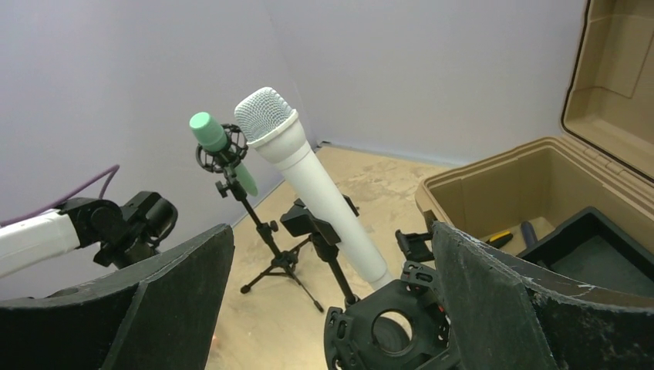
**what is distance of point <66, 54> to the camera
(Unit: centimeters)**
61.3 cm

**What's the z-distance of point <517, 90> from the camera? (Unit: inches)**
24.1 in

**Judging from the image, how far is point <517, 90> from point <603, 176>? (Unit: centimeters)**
24.3 cm

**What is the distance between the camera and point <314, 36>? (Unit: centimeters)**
84.6 cm

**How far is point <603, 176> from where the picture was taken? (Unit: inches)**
17.1 in

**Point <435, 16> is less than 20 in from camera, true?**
nope

